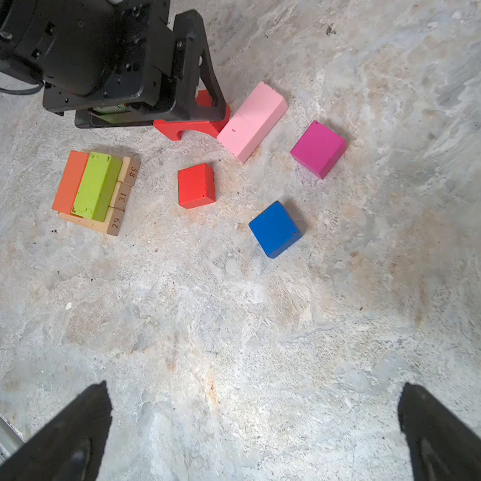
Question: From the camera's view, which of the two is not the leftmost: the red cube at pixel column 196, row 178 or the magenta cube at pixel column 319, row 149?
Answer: the magenta cube

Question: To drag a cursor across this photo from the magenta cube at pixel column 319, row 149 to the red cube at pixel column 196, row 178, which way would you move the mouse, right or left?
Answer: left

